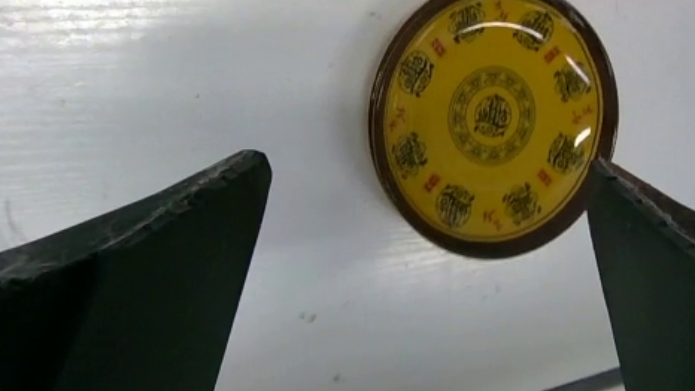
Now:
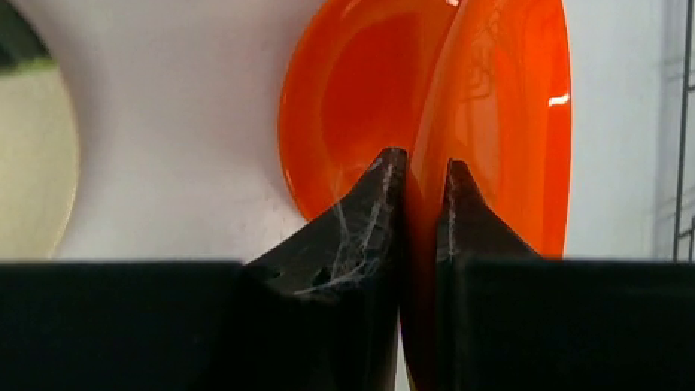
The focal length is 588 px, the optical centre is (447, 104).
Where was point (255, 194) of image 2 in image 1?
out of view
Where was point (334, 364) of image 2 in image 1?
on the gripper
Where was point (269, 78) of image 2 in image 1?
out of view
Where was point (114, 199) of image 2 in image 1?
out of view
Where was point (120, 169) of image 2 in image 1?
out of view
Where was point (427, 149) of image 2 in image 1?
moved
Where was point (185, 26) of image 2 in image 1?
out of view
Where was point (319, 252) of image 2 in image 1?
on the gripper
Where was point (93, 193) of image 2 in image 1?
out of view
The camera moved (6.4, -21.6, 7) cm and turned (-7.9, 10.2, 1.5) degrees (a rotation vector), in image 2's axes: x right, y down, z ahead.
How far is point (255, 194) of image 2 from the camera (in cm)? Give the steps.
Match in image 1: out of view, so can't triangulate
Estimated depth ≈ 24.1 cm
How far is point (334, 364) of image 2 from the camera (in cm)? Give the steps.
Match in image 1: it moves with the camera, so can't triangulate
Estimated depth ≈ 5.7 cm
